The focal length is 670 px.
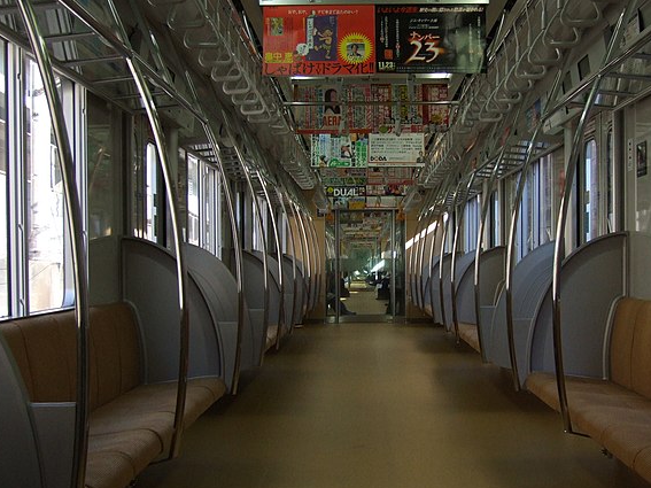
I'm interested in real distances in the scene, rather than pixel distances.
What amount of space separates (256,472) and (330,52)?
3.26 m

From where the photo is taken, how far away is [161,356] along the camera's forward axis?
4482mm

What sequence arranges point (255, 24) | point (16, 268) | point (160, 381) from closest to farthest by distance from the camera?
point (16, 268), point (160, 381), point (255, 24)

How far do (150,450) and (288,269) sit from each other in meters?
7.34

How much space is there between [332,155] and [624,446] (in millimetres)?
7621

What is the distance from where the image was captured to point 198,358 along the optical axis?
15.2 ft

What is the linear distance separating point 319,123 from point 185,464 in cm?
506

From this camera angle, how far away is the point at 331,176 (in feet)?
44.9

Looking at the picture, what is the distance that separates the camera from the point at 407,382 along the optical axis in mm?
6349

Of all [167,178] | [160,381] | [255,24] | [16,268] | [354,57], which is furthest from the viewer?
[255,24]

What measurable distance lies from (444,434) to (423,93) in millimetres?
4683

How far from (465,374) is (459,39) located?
130 inches

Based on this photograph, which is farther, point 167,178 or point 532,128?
point 532,128

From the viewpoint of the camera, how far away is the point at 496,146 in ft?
23.2

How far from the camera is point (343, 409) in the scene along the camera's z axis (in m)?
5.21

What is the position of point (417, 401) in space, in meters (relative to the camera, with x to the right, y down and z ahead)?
(0.76, 1.30, 5.46)

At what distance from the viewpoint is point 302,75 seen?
17.3ft

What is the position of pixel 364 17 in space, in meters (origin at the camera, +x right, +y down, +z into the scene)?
(0.31, -1.78, 5.33)

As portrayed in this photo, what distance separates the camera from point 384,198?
15.4 metres

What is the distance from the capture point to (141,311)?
4.49m

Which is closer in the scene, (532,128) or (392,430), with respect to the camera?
(392,430)

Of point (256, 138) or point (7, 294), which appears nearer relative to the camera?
point (7, 294)

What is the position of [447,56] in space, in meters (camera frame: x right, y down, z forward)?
(0.98, -1.50, 5.38)
